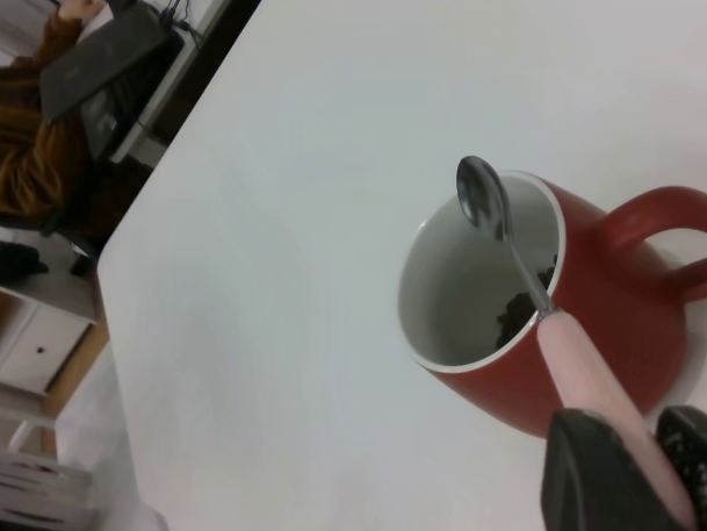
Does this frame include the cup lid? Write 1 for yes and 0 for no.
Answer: 0
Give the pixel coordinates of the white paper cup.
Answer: Not in view.
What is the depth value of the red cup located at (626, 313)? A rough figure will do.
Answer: 25 centimetres.
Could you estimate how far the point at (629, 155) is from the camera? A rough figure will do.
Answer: 33 centimetres.
